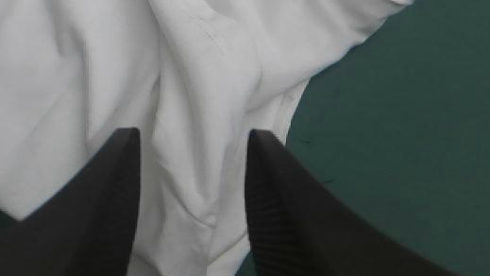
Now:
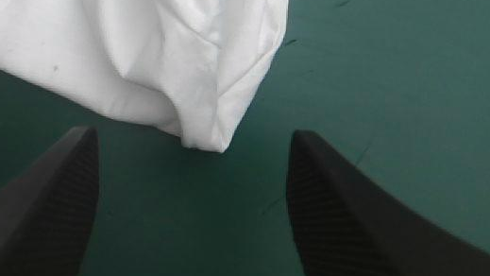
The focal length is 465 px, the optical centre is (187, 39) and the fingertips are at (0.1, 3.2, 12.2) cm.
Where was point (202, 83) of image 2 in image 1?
[194, 263]
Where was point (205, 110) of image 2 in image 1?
out of view
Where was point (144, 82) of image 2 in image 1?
[141, 254]
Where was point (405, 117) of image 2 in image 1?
out of view
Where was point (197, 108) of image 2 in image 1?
out of view
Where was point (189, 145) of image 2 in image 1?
out of view
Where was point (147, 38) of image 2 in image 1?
[148, 206]
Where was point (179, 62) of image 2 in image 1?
[175, 244]
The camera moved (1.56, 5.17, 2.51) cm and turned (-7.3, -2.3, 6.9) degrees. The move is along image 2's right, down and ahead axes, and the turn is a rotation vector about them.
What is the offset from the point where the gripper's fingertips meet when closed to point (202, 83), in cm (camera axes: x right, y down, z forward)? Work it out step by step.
Match in image 1: (194, 263)
Lens distortion: small
Corrected for the turn = (194, 263) rotated by (7.3, 2.3, -6.9) degrees = (234, 191)
Shift in y = 191 - 83 = 108 px
Pixels from centre = 191 - 39 = 152 px
Depth = (focal length × move down - pixels from centre × move ahead) / shift = (465 × 5.17 - 152 × 2.51) / 108 = (2404.05 - 381.52) / 108 = 2022.53 / 108 = 18.7 cm
Right of the camera = (x - centre x) × depth / focal length = (202 - 187) × 18.7 / 465 = 0.6 cm
Down from the camera = (y - centre y) × depth / focal length = (83 - 39) × 18.7 / 465 = 1.8 cm
From the fingertips = (right, down, depth) - fingertips = (0.6, 1.8, 18.7) - (0.1, 3.2, 12.2) = (0.5, -1.4, 6.5) cm
If I closed now, would that point be between the fingertips? no
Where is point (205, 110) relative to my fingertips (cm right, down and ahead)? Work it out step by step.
Match in image 1: out of view, so can't triangulate
Depth by eye ≈ 19.6 cm
Right of the camera = (x - centre x) × depth / focal length = (205 - 187) × 19.6 / 465 = 0.8 cm
Down from the camera = (y - centre y) × depth / focal length = (110 - 39) × 19.6 / 465 = 3.0 cm
From the fingertips = (right, down, depth) - fingertips = (0.8, 3.0, 19.6) - (0.1, 3.2, 12.2) = (0.7, -0.2, 7.4) cm
If I closed now, would that point be between the fingertips? no
